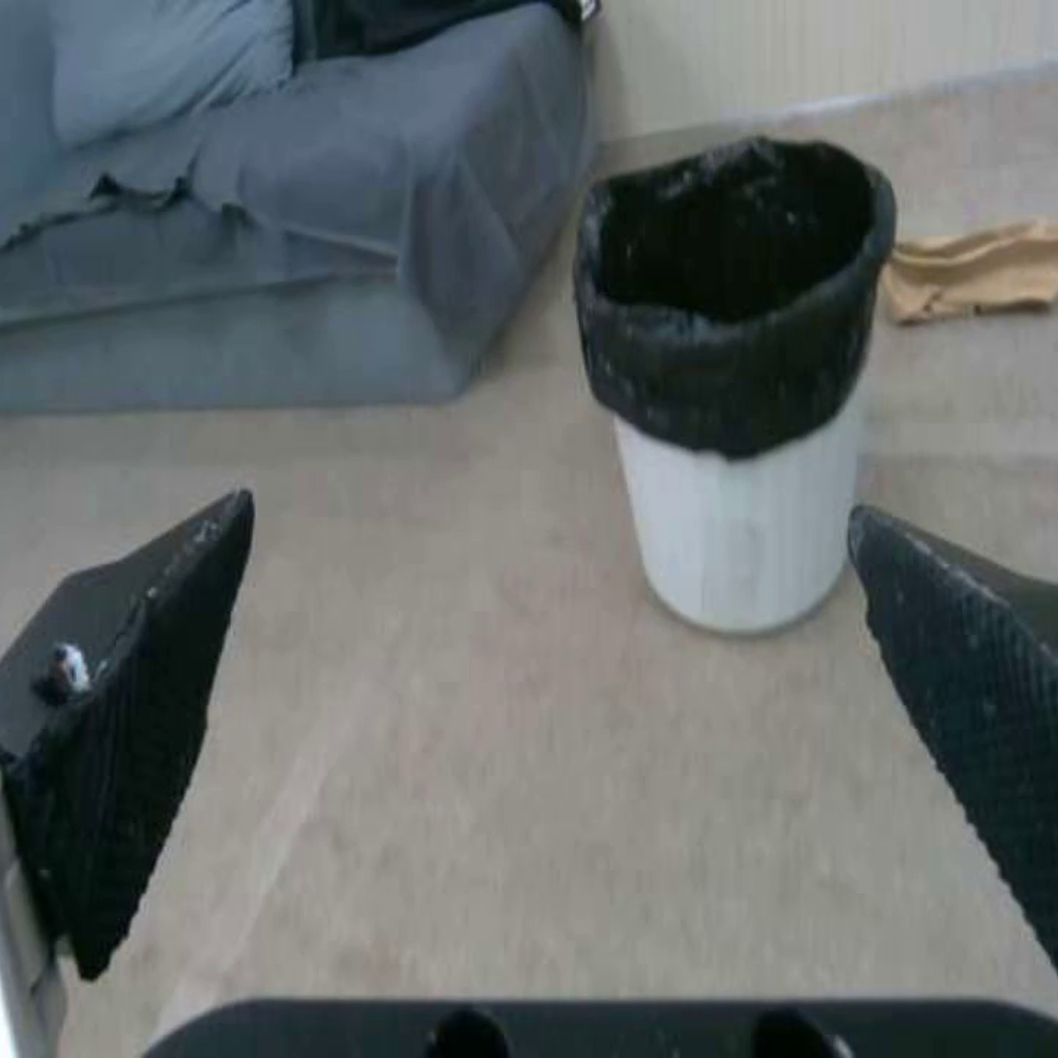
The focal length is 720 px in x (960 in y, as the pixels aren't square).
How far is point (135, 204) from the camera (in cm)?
108.9
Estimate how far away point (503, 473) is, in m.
0.921
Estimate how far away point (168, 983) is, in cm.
59.7
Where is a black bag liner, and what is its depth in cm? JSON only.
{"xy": [731, 262], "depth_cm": 69.3}
